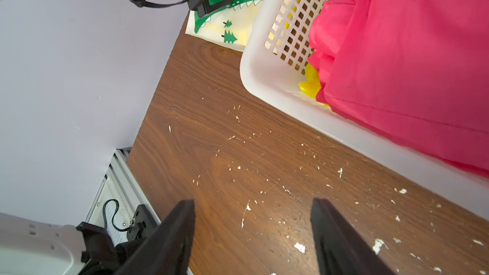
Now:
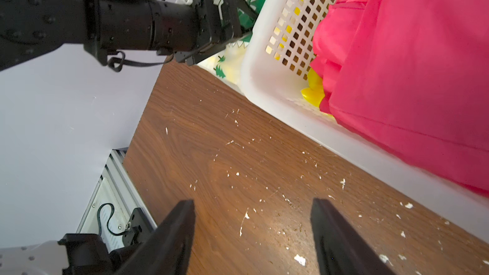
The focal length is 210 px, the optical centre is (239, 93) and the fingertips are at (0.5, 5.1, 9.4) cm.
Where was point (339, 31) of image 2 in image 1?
[333, 25]
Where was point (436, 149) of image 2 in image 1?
[421, 130]
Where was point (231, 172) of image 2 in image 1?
[232, 166]
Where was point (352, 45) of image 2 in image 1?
[344, 38]
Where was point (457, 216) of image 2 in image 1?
[449, 194]
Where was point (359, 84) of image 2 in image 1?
[351, 74]
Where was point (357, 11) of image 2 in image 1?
[349, 6]
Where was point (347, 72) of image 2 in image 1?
[340, 62]
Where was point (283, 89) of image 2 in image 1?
[282, 82]
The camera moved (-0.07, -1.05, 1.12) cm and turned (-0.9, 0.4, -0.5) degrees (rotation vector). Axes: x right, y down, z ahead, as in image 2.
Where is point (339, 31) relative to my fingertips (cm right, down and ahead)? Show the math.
Same point in image 1: (333, 25)
Lens distortion: small
With the camera's turn undone = (333, 25) rotated by (0.9, -0.4, 0.5) degrees = (332, 22)
Parallax in y = 22 - 31 = -9 px, too small to triangulate
Depth ≈ 19.0 cm
Right of the camera ≈ 9.0 cm
Down from the camera ≈ -5.2 cm
Offset = (right, down, depth) - fingertips = (9.0, -5.2, 19.0) - (0.5, 5.1, 9.4) = (8.5, -10.3, 9.6) cm
Would the fingertips close on that exact spot? no
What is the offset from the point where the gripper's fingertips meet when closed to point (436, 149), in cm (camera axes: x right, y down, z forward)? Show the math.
Same point in image 1: (421, 130)
Lens distortion: small
With the camera's turn undone = (421, 130) rotated by (0.9, -0.4, 0.5) degrees = (418, 128)
Parallax in y = 128 - 149 = -21 px
Pixels from centre = 128 - 93 = 35 px
Depth = (focal length × move down - pixels from centre × move ahead) / parallax = (210 × (-1.05) - 35 × 1.12) / (-21) = (-220.5 - 39.2) / (-21) = -259.7 / (-21) = 12.4 cm
Right of the camera ≈ 11.6 cm
Down from the camera ≈ 3.1 cm
Offset = (right, down, depth) - fingertips = (11.6, 3.1, 12.4) - (0.5, 5.1, 9.4) = (11.1, -2.0, 3.0) cm
Would the fingertips close on that exact spot? no
